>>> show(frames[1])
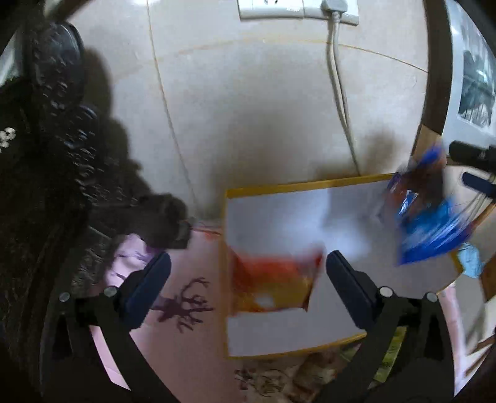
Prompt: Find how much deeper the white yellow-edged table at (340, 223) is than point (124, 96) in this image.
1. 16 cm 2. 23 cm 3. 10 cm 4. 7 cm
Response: 3

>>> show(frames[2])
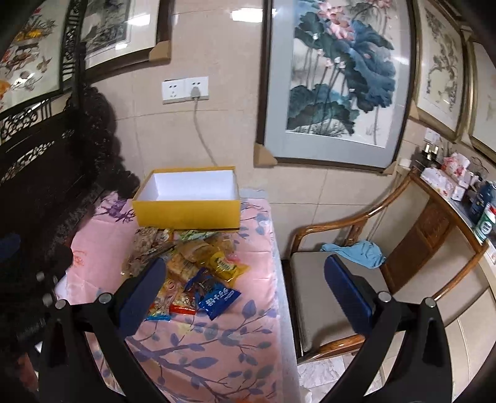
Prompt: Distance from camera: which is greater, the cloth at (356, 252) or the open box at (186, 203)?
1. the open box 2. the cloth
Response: 2

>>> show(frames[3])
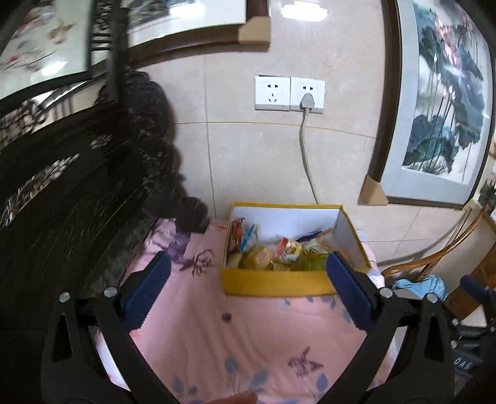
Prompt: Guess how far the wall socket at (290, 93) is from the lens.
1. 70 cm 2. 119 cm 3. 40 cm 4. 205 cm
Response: 3

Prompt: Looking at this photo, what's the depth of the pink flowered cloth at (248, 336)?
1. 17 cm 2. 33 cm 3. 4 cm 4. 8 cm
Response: 2

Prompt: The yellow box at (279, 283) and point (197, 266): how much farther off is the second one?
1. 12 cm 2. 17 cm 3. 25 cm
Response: 1

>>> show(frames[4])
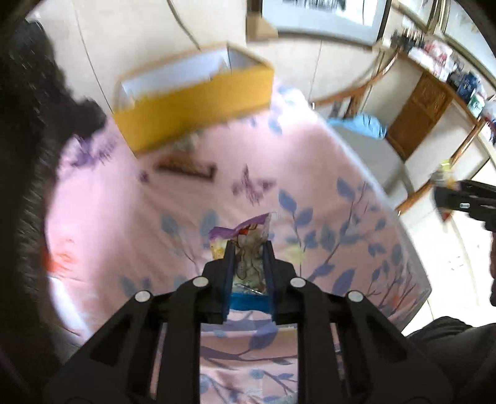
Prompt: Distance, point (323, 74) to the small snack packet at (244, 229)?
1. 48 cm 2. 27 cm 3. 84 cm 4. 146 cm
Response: 3

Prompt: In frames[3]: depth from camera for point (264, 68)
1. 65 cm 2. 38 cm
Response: 2

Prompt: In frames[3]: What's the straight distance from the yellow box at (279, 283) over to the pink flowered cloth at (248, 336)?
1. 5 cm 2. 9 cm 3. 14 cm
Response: 3

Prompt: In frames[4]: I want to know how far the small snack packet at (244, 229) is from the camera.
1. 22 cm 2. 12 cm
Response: 2

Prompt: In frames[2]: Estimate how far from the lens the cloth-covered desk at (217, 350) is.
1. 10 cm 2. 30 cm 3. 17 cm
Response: 2

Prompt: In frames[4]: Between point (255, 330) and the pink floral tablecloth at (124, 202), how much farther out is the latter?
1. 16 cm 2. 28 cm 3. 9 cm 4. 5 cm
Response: 3

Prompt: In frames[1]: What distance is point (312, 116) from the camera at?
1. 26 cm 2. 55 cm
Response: 1

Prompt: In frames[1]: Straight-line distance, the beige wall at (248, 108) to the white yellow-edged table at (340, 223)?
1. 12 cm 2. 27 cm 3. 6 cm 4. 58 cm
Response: 2

